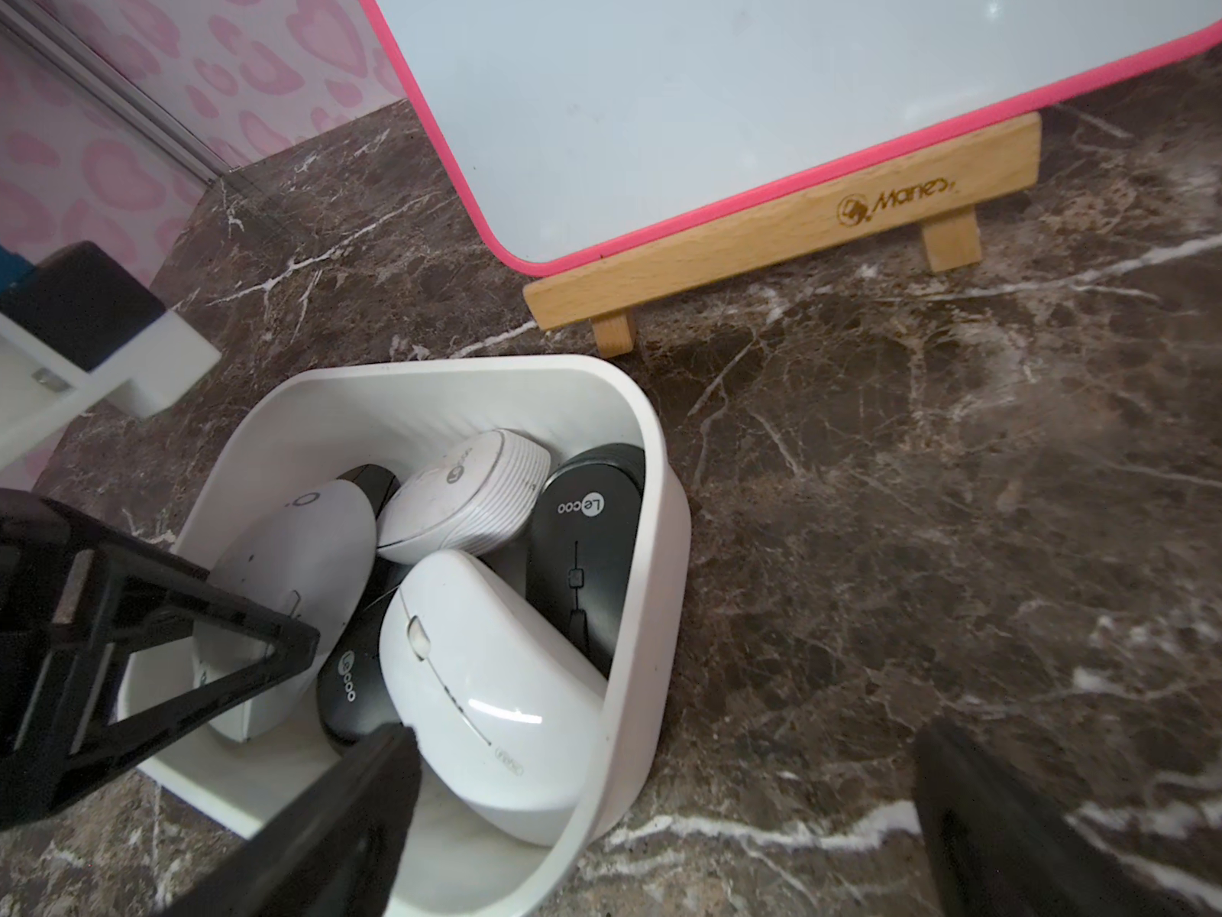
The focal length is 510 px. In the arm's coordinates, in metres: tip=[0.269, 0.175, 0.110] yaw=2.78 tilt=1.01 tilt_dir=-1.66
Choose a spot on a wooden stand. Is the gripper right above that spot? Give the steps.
Wooden stand: pixel (929, 186)
Going straight down, the gripper lands at: (772, 755)
Error right in the picture ~ 0.080 m
Error up in the picture ~ 0.158 m
Picture right, in the arm's axes = (cos(yaw), sin(yaw)) = (cos(2.78), sin(2.78)) = (-0.935, 0.354)
Picture up, in the arm's axes = (-sin(yaw), cos(yaw)) = (-0.354, -0.935)
Move = error right * picture right + error up * picture up = 0.080 * (-0.935, 0.354) + 0.158 * (-0.354, -0.935) = (-0.131, -0.119) m
Target = tip + move = (0.269, 0.175) + (-0.131, -0.119) = (0.138, 0.056) m
Distance to move = sqrt((-0.131)**2 + (-0.119)**2) = 0.177 m
Lined up (within 0.02 m)? 0.177 >= 0.02, so no
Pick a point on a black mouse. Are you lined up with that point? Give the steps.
Black mouse: pixel (588, 507)
Going straight down, the gripper lands at: (772, 755)
Error right in the picture ~ -0.057 m
Error up in the picture ~ 0.079 m
Picture right, in the arm's axes = (cos(yaw), sin(yaw)) = (cos(2.78), sin(2.78)) = (-0.935, 0.354)
Picture up, in the arm's axes = (-sin(yaw), cos(yaw)) = (-0.354, -0.935)
Move = error right * picture right + error up * picture up = -0.057 * (-0.935, 0.354) + 0.079 * (-0.354, -0.935) = (0.025, -0.094) m
Target = tip + move = (0.269, 0.175) + (0.025, -0.094) = (0.294, 0.081) m
Distance to move = sqrt(0.025**2 + (-0.094)**2) = 0.097 m
Lined up (within 0.02 m)? 0.097 >= 0.02, so no
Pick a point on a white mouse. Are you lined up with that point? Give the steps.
White mouse: pixel (496, 692)
Going straight down, the gripper lands at: (772, 755)
Error right in the picture ~ -0.078 m
Error up in the picture ~ 0.016 m
Picture right, in the arm's axes = (cos(yaw), sin(yaw)) = (cos(2.78), sin(2.78)) = (-0.935, 0.354)
Picture up, in the arm's axes = (-sin(yaw), cos(yaw)) = (-0.354, -0.935)
Move = error right * picture right + error up * picture up = -0.078 * (-0.935, 0.354) + 0.016 * (-0.354, -0.935) = (0.067, -0.043) m
Target = tip + move = (0.269, 0.175) + (0.067, -0.043) = (0.336, 0.132) m
Distance to move = sqrt(0.067**2 + (-0.043)**2) = 0.080 m
Lined up (within 0.02 m)? 0.080 >= 0.02, so no
